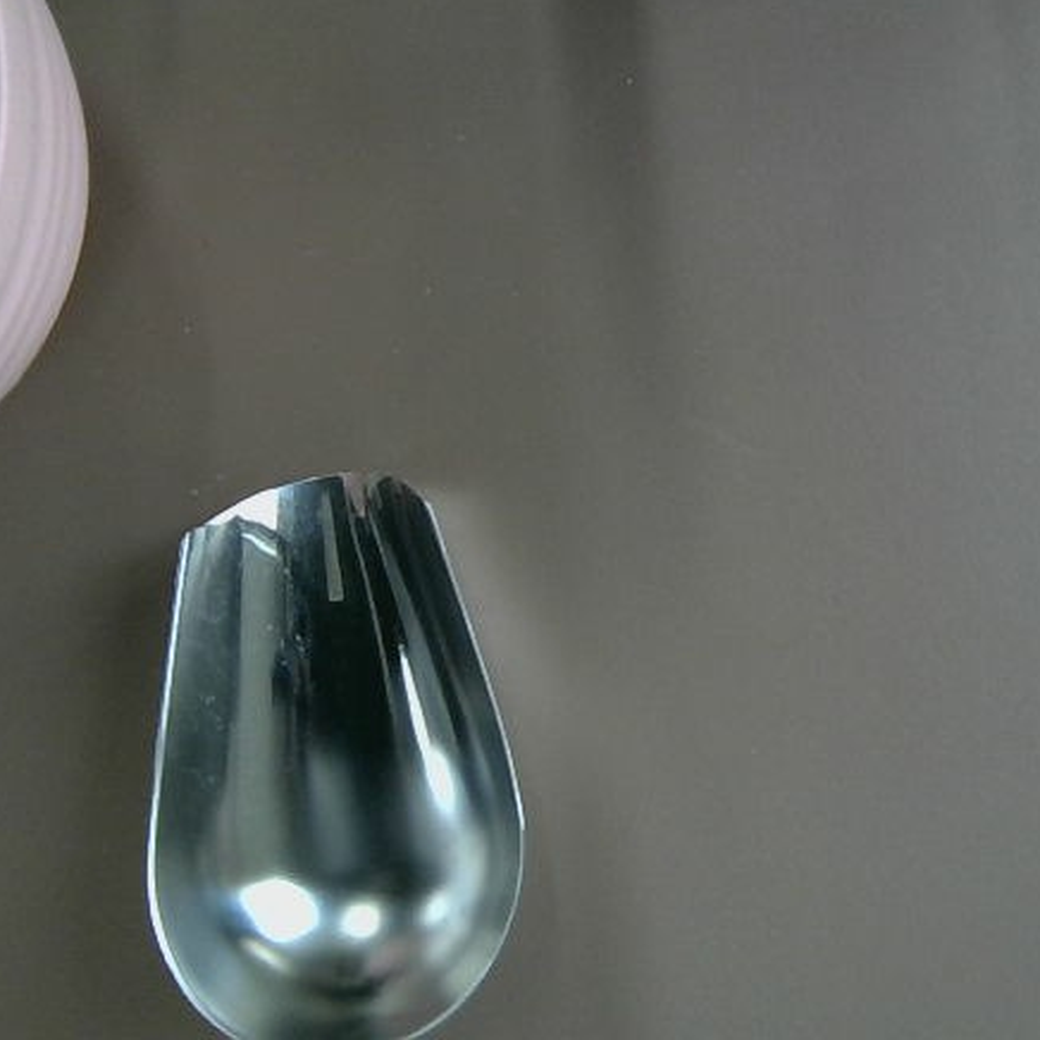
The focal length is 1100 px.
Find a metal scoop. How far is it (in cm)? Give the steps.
Pixel: (342, 752)
Edges: (153, 758), (511, 758)
Size in the image = 511 - 153 = 358 px
Physical size ~ 9.4 cm
Distance from the camera = focal length * physical size / size in the image = 1100 * 9.4 / 358 = 28.9 cm
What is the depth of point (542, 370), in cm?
31.6
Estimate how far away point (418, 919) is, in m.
0.292
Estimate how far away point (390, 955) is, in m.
0.290
